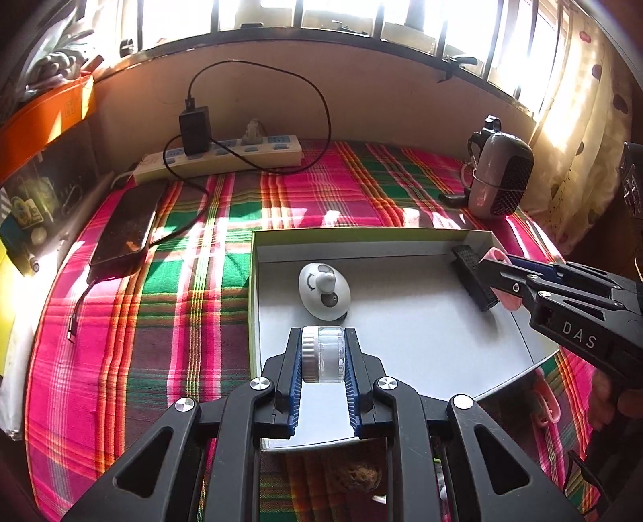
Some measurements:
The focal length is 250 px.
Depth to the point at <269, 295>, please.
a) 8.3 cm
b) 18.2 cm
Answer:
b) 18.2 cm
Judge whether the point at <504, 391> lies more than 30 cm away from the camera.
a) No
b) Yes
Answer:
a) No
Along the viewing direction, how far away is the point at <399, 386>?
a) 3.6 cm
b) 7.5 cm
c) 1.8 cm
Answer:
b) 7.5 cm
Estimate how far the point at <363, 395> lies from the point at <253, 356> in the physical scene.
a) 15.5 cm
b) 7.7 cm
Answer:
b) 7.7 cm
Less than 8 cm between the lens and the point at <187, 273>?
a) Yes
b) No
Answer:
b) No
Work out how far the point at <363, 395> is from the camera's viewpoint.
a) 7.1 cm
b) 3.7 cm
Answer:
a) 7.1 cm
